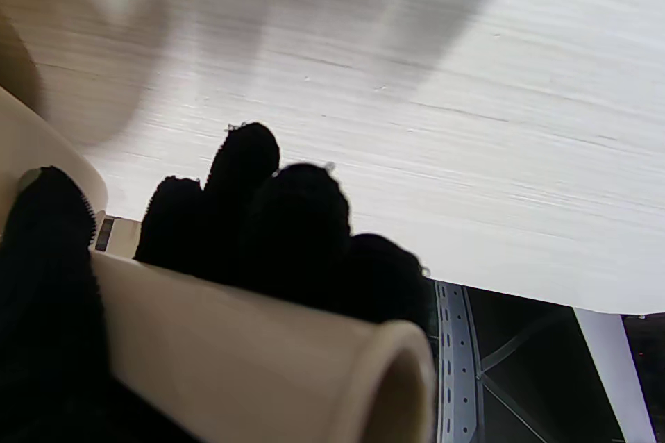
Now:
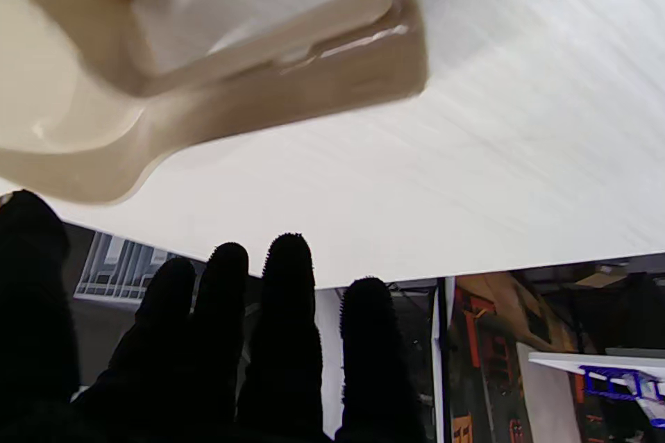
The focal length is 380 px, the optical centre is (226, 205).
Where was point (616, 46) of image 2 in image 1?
out of view
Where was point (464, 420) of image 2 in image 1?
out of view
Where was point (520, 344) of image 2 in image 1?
out of view
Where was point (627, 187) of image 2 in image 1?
out of view
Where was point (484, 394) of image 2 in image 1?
out of view
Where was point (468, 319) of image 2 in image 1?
out of view
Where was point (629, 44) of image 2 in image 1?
out of view
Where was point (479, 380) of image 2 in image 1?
out of view
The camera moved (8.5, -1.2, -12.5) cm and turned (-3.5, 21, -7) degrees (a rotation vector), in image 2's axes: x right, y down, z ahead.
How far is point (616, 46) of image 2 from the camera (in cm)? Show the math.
Match in image 1: out of view, so can't triangulate
Estimated depth ≈ 14.4 cm
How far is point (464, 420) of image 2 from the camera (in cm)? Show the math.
Match in image 1: out of view, so can't triangulate
Estimated depth ≈ 110.2 cm
